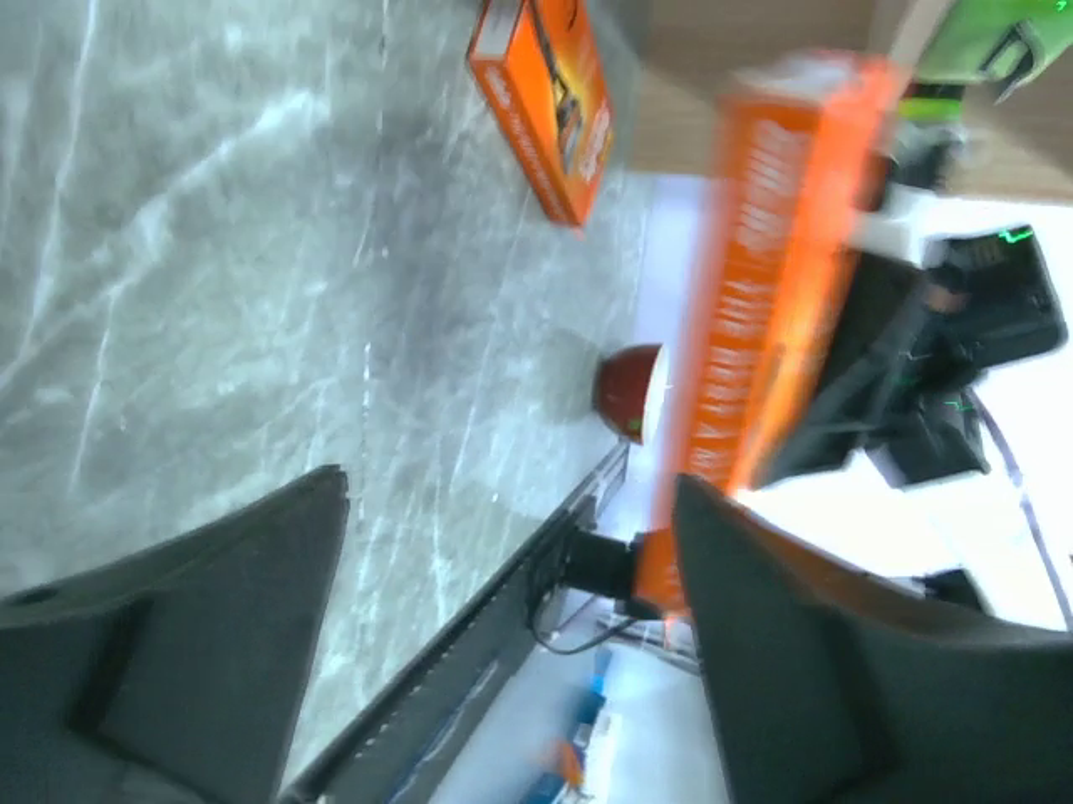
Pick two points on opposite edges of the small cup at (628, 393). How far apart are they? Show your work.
Real size: about 9.7 cm
Edge pixels: (620, 434), (638, 345)
Size in the image = sqrt((638 - 620)^2 + (434 - 345)^2) = 91 px
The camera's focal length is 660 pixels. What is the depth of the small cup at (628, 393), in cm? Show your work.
Distance from the camera = focal length * real size / size in the image = 660 * 9.7 / 91 = 70.4 cm
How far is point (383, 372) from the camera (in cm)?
32.2
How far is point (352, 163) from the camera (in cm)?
27.0
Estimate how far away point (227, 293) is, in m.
0.222
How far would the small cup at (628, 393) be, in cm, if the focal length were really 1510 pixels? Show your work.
Distance from the camera = focal length * real size / size in the image = 1510 * 9.7 / 91 = 161.0 cm
